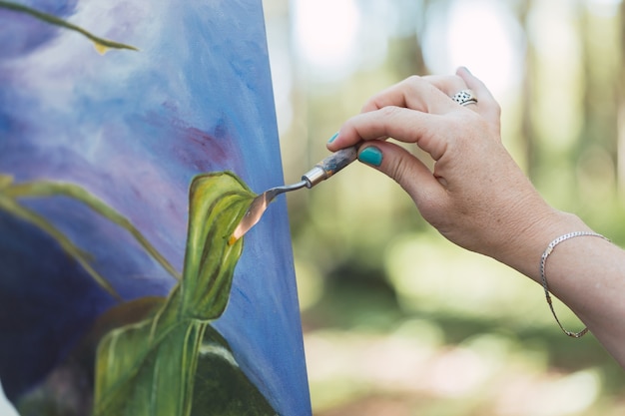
width across the silver bracelet @ (x=545, y=277)	6.0 cm
